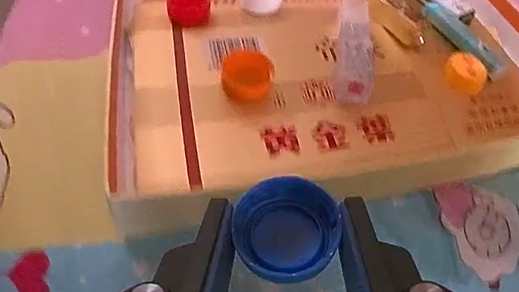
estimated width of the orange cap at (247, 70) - 2.9 centimetres
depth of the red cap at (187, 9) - 27.6 centimetres
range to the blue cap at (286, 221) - 12.0 centimetres
